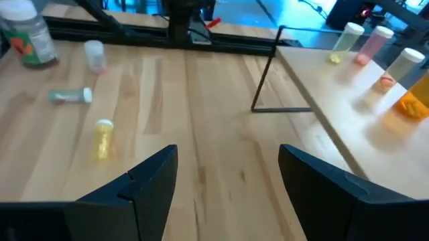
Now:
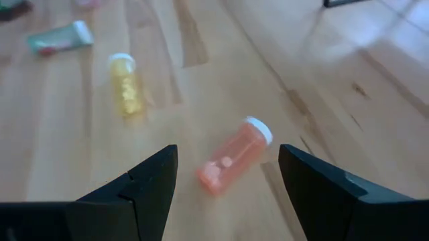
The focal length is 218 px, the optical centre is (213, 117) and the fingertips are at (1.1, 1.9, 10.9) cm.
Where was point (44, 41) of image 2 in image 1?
[60, 94]
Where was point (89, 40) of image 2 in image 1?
[90, 100]
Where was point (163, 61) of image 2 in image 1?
[132, 127]
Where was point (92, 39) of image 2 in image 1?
[92, 99]
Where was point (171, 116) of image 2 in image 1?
[124, 166]
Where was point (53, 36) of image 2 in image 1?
[67, 93]
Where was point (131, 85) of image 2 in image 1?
[106, 139]
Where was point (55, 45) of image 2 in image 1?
[66, 98]
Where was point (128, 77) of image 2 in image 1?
[106, 133]
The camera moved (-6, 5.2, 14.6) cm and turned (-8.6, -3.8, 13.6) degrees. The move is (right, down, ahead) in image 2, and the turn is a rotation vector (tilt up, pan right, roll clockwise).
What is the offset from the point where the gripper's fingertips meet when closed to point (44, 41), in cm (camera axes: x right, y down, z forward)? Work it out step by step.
In image 1: (60, 94)
Lens distortion: small
Corrected for the turn = (60, 94) rotated by (8.6, 3.8, -13.6) degrees = (74, 97)
Parallax in y = 97 - 41 = 56 px
Pixels from centre = 97 - 117 = -20 px
Depth = (focal length · move down - pixels from centre · move ahead) / parallax = (218 · 5.2 - (-20) · 14.6) / 56 = (1133.6 - (-292)) / 56 = 1425.6 / 56 = 25.5 cm
Right of the camera ≈ -20.0 cm
Down from the camera ≈ -9.0 cm
Offset = (right, down, depth) - fingertips = (-20.0, -9.0, 25.5) - (1.1, 1.9, 10.9) = (-21.1, -10.9, 14.6) cm
Between the fingers? no
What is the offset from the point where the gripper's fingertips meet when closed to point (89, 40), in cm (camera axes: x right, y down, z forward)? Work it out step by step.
In image 1: (90, 100)
Lens distortion: small
Corrected for the turn = (90, 100) rotated by (8.6, 3.8, -13.6) degrees = (103, 95)
Parallax in y = 95 - 40 = 55 px
Pixels from centre = 95 - 117 = -22 px
Depth = (focal length · move down - pixels from centre · move ahead) / parallax = (218 · 5.2 - (-22) · 14.6) / 55 = (1133.6 - (-321.2)) / 55 = 1454.8 / 55 = 26.5 cm
Right of the camera ≈ -15.2 cm
Down from the camera ≈ -9.5 cm
Offset = (right, down, depth) - fingertips = (-15.2, -9.5, 26.5) - (1.1, 1.9, 10.9) = (-16.3, -11.4, 15.6) cm
Between the fingers? no
